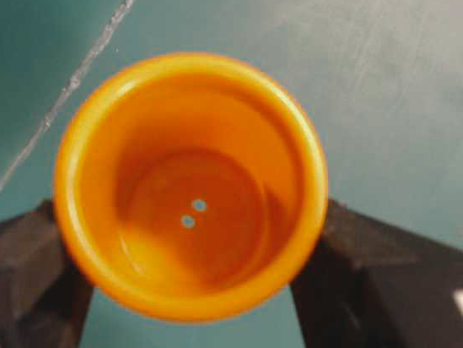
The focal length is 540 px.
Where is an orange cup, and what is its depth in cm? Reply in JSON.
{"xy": [191, 185], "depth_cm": 15.9}
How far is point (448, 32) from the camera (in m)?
0.30
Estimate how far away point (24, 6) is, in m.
0.29
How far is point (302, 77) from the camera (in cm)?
29.3
